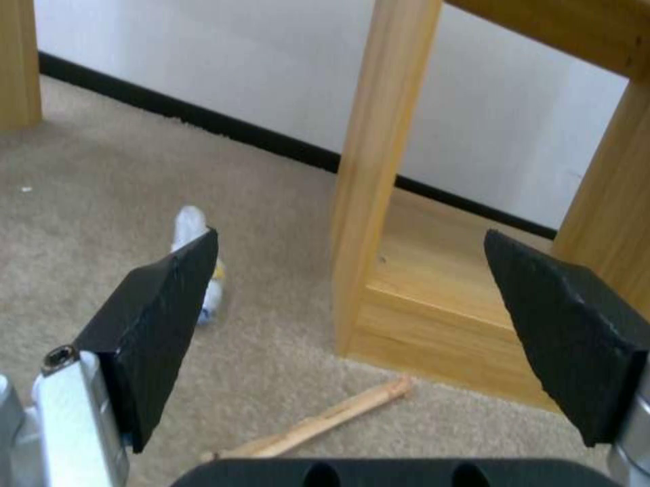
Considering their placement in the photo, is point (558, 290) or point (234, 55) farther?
point (234, 55)

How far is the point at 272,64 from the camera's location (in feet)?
3.279

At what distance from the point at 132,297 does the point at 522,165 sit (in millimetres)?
1186

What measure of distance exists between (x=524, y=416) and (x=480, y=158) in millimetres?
698

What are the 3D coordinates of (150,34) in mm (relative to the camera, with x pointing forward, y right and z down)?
(969, -518, -465)

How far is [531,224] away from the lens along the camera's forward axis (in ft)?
3.591

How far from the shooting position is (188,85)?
1.016 metres

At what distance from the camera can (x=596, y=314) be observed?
0.259 ft

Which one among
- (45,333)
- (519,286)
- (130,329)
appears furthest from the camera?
(45,333)

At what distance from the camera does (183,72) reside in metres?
1.004

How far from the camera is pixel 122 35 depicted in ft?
3.184

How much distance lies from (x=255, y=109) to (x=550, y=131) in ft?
3.002

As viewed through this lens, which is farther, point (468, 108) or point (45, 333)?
point (468, 108)

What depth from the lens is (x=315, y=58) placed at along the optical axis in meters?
0.994

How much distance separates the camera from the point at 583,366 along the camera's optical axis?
81 mm

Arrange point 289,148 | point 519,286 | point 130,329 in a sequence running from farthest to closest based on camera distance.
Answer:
point 289,148 → point 519,286 → point 130,329

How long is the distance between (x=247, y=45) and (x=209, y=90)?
0.160m

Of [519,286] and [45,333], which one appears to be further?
[45,333]

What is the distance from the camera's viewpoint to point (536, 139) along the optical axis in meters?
1.014

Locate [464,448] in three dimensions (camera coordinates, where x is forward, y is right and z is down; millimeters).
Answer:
(408, 174, 191)

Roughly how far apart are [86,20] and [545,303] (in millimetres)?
1258

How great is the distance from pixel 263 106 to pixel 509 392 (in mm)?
874

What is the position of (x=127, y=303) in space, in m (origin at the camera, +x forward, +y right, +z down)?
(0.084, -0.051, 0.011)
